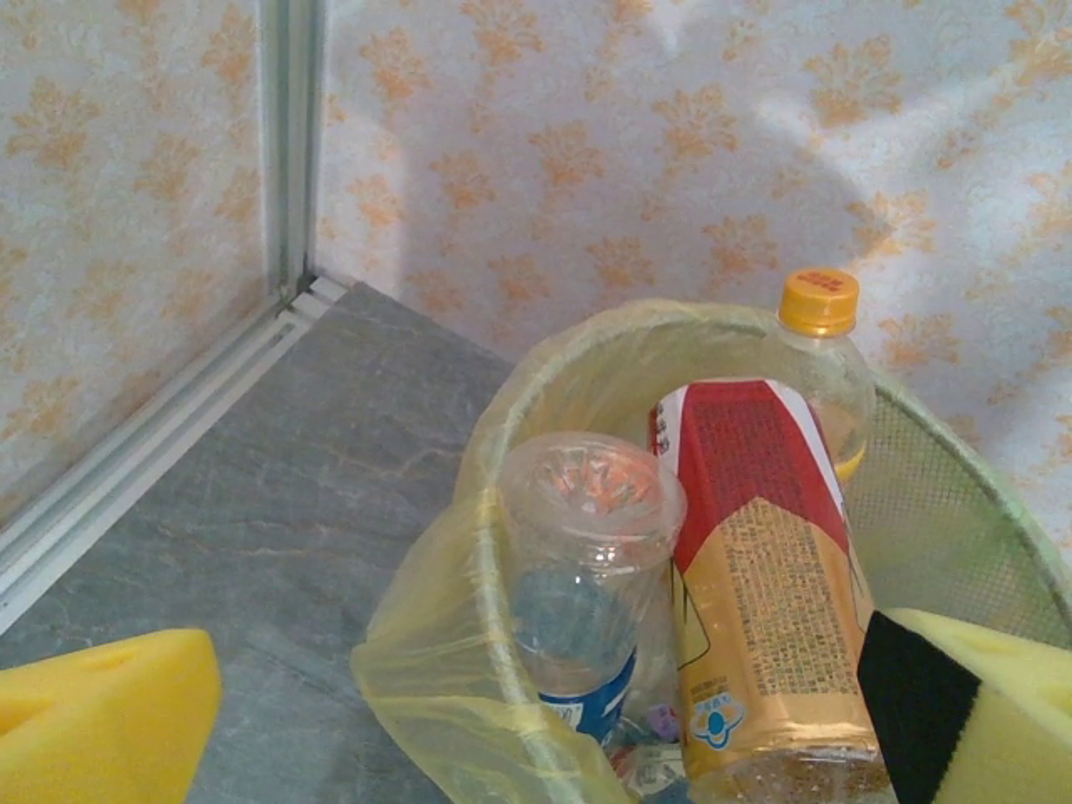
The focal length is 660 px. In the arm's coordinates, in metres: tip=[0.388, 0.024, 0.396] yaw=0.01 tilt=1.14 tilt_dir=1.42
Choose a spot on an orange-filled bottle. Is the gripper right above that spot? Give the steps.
Orange-filled bottle: pixel (762, 588)
Spot straight below the gripper: below the image
Gap right in the image ≈ 0.098 m
Gap up in the image ≈ 0.050 m
Image right, in the arm's axes = (cos(yaw), sin(yaw)) = (cos(0.01), sin(0.01)) = (1.000, 0.010)
Image up, in the arm's axes = (-sin(yaw), cos(yaw)) = (-0.010, 1.000)
Move = gap right * image right + gap up * image up = 0.098 * (1.000, 0.010) + 0.050 * (-0.010, 1.000) = (0.098, 0.051) m
Goal = tip + move = (0.388, 0.024) + (0.098, 0.051) = (0.486, 0.075) m
Length of the move = sqrt(0.098^2 + 0.051^2) = 0.110 m
Lined up (within 0.02 m)? 0.110 >= 0.02, so no
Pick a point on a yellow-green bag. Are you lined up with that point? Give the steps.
Yellow-green bag: pixel (419, 670)
Spot straight below the gripper: below the image
Gap right in the image ≈ 0.005 m
Gap up in the image ≈ 0.035 m
Image right, in the arm's axes = (cos(yaw), sin(yaw)) = (cos(0.01), sin(0.01)) = (1.000, 0.010)
Image up, in the arm's axes = (-sin(yaw), cos(yaw)) = (-0.010, 1.000)
Move = gap right * image right + gap up * image up = 0.005 * (1.000, 0.010) + 0.035 * (-0.010, 1.000) = (0.005, 0.035) m
Goal = tip + move = (0.388, 0.024) + (0.005, 0.035) = (0.393, 0.059) m
Length of the move = sqrt(0.005^2 + 0.035^2) = 0.035 m
Lined up (within 0.02 m)? 0.035 >= 0.02, so no
